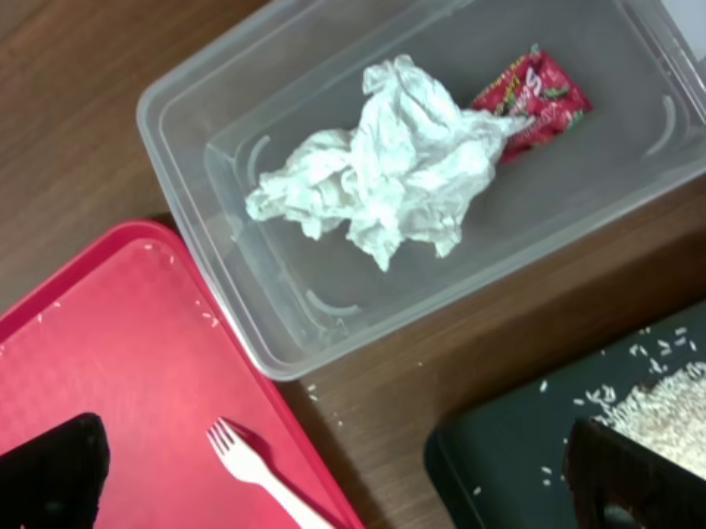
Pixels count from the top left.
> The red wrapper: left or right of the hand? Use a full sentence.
Relative to my fingers, the red wrapper is on my right.
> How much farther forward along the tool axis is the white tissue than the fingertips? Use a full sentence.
In the pointing direction, the distance still to close between the jaws and the white tissue is 22.8 cm.
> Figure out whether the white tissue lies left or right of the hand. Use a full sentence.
Relative to my fingers, the white tissue is on my right.
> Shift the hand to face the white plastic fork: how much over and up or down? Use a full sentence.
For the TCP to aim directly at the white plastic fork, the required in-plane correction is 7.2 cm to the left and 20.9 cm down.
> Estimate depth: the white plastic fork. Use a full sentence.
The distance between the lens and the white plastic fork is 35.6 cm.
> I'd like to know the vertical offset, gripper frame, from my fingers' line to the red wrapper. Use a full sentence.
In the gripper's frame, the red wrapper sits relative to its pointing line, up or down, at 4.5 cm up.
